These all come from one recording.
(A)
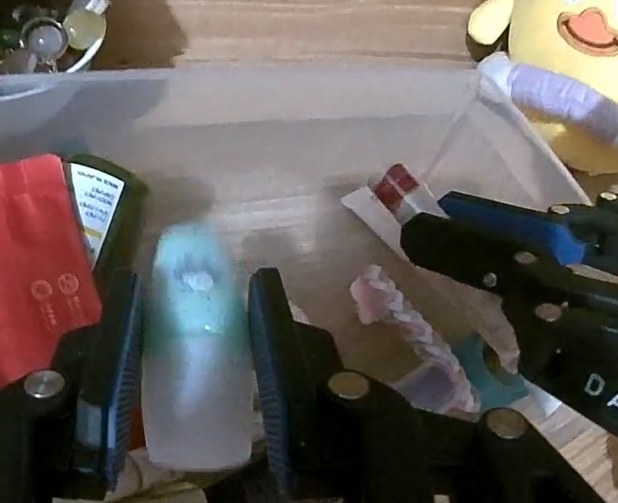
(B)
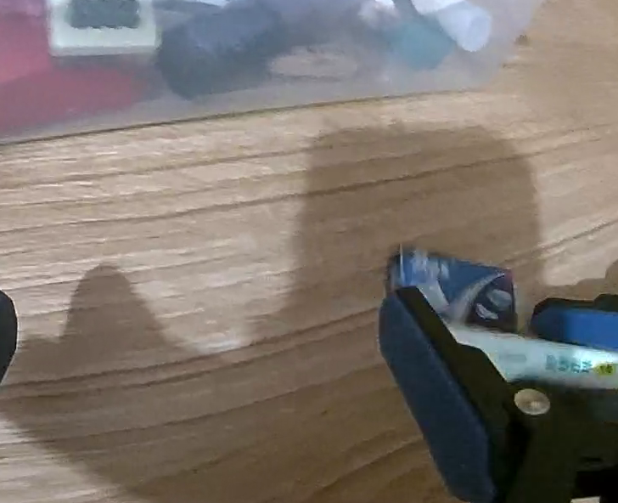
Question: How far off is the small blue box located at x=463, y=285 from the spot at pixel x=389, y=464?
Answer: About 6.5 cm

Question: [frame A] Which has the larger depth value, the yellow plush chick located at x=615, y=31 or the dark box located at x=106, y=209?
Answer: The yellow plush chick

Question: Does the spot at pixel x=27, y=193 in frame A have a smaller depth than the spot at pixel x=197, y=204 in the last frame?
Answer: Yes

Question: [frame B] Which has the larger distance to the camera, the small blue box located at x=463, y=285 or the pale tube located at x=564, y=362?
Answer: The small blue box

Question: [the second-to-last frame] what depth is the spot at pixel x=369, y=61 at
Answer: About 36.6 cm

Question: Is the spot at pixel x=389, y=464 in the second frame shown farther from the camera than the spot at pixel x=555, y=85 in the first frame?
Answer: No

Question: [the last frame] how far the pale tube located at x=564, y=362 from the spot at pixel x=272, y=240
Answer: About 10.3 cm

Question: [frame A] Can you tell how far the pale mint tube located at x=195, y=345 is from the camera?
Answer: About 11.5 cm

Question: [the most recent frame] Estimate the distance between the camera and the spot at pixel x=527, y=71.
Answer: About 27.4 cm

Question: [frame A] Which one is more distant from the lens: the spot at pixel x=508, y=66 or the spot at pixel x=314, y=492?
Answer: The spot at pixel x=508, y=66

